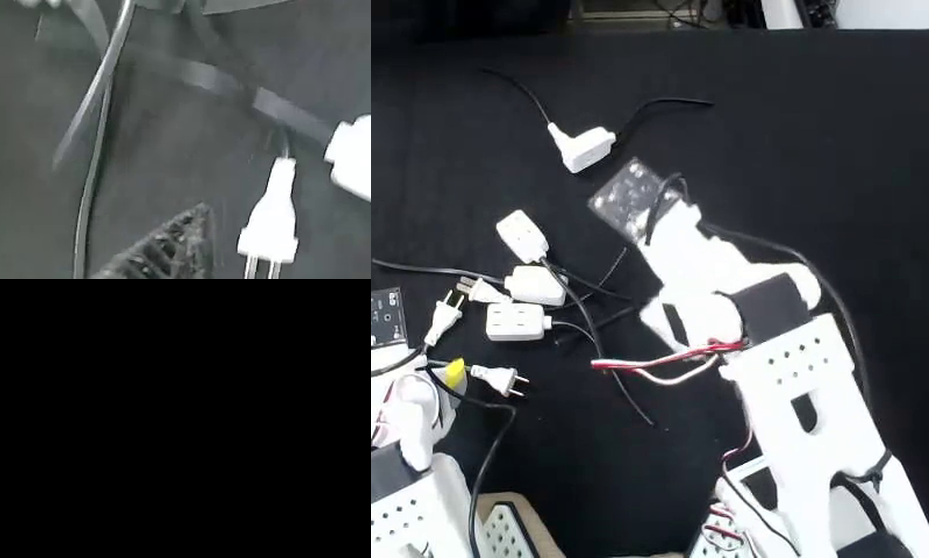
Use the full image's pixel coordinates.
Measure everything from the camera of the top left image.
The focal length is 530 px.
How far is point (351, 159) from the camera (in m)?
0.23
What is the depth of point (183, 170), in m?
0.23
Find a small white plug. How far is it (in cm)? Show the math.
Position in the image: (269, 223)
Edge pixels: (249, 216), (296, 231)
Size in pixels = √((296 - 249)² + (231 - 216)²) = 49 px
Actual size ≈ 2.2 cm
Depth = focal length × actual size / size in pixels = 530 × 2.2 / 49 = 23.8 cm
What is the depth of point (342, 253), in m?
0.24
